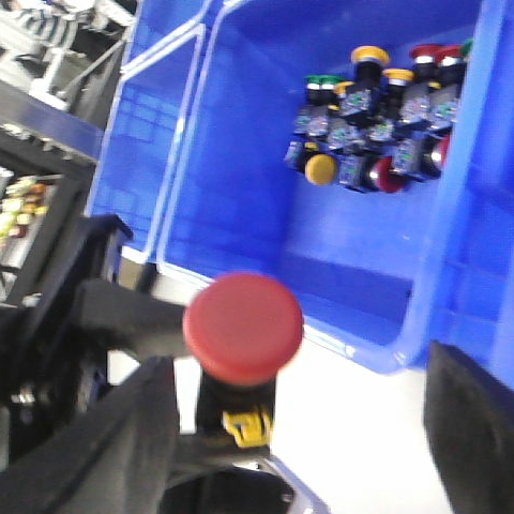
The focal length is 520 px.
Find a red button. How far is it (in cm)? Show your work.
Position in the image: (244, 320)
Opposite edges: (203, 368), (284, 287)
Apparent span = √((284 − 203)² + (368 − 287)²) = 115 px
Actual span ≈ 3.4 cm
Depth = focal length × actual span / apparent span = 520 × 3.4 / 115 = 15.4 cm
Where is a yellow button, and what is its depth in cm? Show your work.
Position in the image: (320, 168)
Opposite edges: (321, 154), (321, 184)
Apparent span = 184 − 154 = 30 px
Actual span ≈ 3.6 cm
Depth = focal length × actual span / apparent span = 520 × 3.6 / 30 = 62.4 cm
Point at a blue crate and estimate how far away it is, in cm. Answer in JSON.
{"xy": [130, 190], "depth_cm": 98.4}
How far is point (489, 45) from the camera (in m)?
0.30
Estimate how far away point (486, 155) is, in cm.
29.7
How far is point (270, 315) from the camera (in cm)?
15.6
